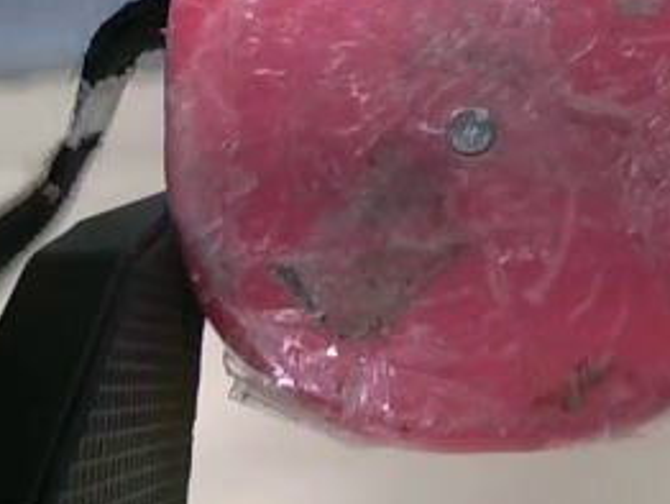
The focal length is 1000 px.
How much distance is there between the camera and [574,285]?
88 millimetres

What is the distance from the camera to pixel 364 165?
0.089 metres

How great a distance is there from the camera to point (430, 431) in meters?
0.090

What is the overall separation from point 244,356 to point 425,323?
0.055 feet

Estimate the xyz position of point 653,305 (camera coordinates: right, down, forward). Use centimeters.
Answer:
(2.8, 0.5, 8.7)

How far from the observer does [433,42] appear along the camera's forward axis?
8.9cm

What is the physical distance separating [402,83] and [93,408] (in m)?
0.039

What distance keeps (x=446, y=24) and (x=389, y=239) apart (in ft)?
0.065

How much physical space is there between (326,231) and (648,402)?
0.104 ft

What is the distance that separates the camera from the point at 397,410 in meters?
0.090

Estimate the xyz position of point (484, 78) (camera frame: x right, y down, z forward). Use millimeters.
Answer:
(13, -16, 88)

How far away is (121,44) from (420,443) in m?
0.055

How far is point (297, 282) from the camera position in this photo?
9.0cm

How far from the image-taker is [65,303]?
0.260 ft

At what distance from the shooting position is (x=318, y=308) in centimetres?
9.0

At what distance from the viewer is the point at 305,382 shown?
3.57 inches

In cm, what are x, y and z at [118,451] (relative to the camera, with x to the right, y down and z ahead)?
(-1.5, 1.4, 7.5)
